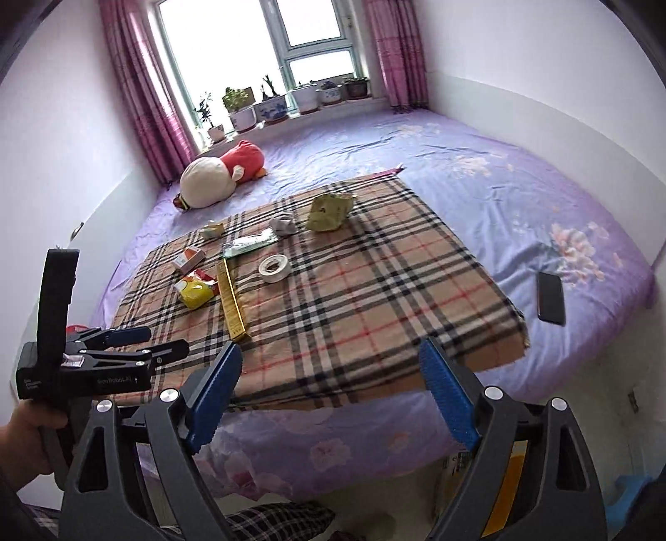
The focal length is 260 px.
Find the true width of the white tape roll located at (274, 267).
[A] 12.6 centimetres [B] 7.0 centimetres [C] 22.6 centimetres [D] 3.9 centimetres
D
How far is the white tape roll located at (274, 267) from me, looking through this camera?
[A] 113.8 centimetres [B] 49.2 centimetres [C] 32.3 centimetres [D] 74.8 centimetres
C
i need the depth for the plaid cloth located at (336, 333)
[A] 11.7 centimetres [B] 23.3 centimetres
B
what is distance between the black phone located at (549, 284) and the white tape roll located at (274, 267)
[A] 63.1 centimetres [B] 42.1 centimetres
A
